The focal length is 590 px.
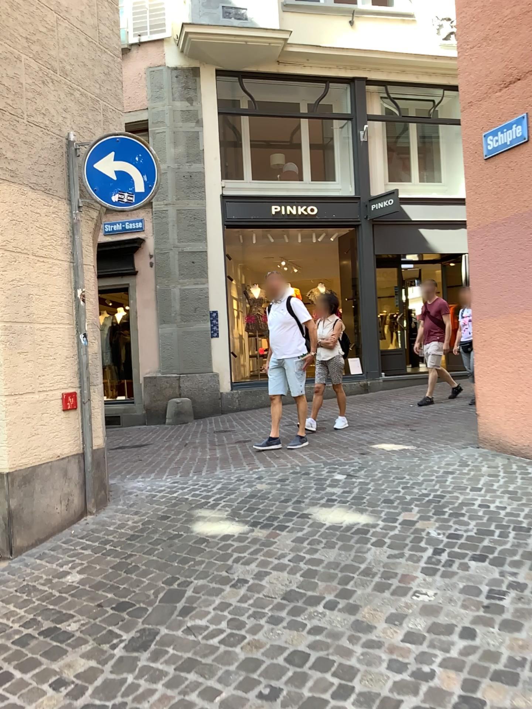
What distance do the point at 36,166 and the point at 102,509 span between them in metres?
2.42

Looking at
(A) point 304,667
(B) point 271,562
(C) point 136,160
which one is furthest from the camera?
(C) point 136,160

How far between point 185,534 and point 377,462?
1704 millimetres

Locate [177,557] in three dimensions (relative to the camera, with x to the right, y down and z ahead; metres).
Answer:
(-0.51, 1.17, 3.38)

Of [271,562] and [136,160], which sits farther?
[136,160]

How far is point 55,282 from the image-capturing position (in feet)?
13.1

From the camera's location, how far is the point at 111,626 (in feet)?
8.88

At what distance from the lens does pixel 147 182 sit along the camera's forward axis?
4258 millimetres

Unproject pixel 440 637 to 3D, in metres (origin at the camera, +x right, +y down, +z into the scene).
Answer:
(0.68, 1.12, 2.34)

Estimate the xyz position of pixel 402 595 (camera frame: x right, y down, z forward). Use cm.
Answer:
(61, 110, 268)

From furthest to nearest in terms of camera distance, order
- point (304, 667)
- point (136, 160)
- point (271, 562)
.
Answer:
1. point (136, 160)
2. point (271, 562)
3. point (304, 667)

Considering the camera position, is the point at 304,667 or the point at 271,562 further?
the point at 271,562

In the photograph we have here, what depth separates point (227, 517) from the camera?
12.6ft

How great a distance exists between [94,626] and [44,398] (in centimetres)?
163

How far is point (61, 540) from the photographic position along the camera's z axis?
3762mm

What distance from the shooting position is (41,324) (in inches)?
152

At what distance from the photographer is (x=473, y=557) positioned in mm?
2975

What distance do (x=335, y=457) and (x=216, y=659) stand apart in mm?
2710

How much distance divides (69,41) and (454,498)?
166 inches

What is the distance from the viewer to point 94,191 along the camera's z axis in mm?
4219

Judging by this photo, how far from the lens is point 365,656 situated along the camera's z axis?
227 centimetres

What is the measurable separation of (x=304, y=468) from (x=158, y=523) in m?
1.32
